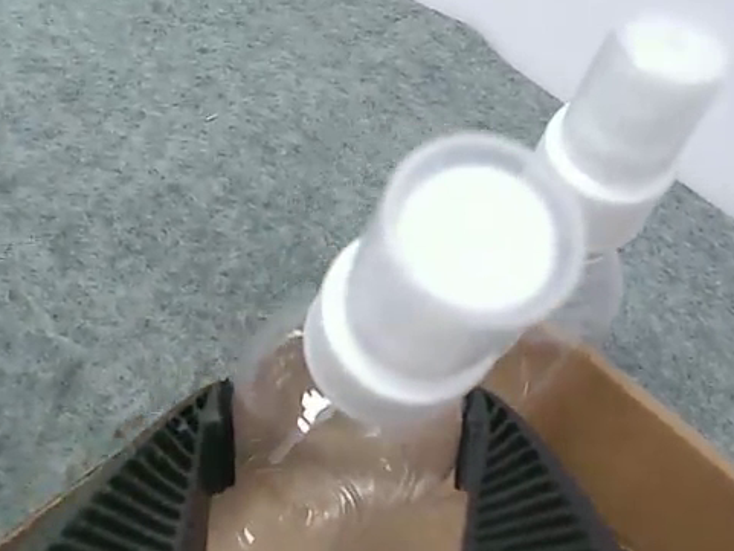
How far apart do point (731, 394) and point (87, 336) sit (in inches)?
9.05

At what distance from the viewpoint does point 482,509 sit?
3.80 inches

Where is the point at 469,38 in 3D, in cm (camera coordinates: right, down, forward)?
(5.2, -12.1, 35.6)

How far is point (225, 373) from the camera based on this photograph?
21.5 cm

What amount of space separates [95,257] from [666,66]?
0.179m

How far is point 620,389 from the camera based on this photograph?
0.189m

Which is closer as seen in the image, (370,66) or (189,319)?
(189,319)

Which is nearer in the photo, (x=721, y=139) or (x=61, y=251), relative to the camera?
(x=61, y=251)

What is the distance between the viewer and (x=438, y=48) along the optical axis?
0.346 m

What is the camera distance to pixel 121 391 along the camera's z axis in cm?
20.1

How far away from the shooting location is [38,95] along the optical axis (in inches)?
10.25

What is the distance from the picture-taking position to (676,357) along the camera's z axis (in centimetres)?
26.8

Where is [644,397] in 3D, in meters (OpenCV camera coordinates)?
(0.074, 0.033, 0.188)

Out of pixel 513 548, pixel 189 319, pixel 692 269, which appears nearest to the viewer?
pixel 513 548

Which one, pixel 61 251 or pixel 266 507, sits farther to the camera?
pixel 61 251

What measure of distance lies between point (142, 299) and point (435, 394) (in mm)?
143

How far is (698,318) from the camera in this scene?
283 mm

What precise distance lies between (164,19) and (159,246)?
130 mm

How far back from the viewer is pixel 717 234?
31.7 cm

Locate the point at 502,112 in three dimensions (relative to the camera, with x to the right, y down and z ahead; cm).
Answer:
(6.5, -7.8, 33.2)

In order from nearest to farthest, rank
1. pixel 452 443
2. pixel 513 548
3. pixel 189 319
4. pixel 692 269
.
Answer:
pixel 513 548, pixel 452 443, pixel 189 319, pixel 692 269

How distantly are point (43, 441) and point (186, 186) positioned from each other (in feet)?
0.343

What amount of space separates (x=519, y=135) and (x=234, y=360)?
0.184 meters
